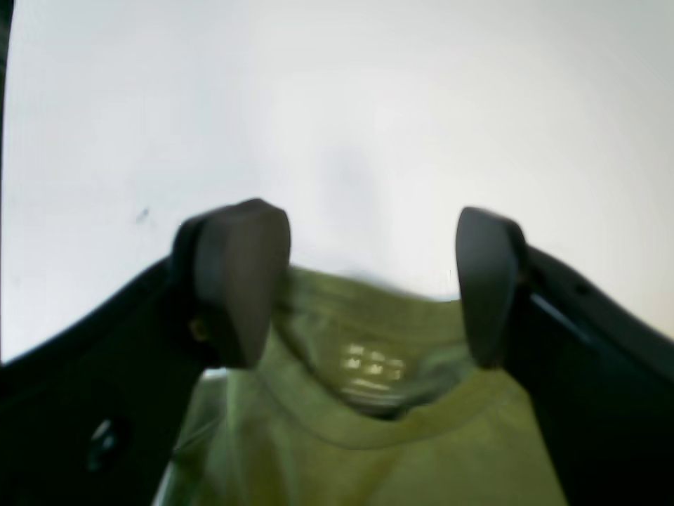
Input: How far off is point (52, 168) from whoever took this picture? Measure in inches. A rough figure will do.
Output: 11 inches
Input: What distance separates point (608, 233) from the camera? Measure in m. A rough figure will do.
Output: 0.24 meters
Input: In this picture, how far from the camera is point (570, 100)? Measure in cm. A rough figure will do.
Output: 27 centimeters
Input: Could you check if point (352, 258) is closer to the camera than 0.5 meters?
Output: Yes
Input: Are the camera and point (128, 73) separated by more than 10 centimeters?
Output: Yes
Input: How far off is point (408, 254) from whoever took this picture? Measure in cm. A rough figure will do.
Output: 25 centimeters
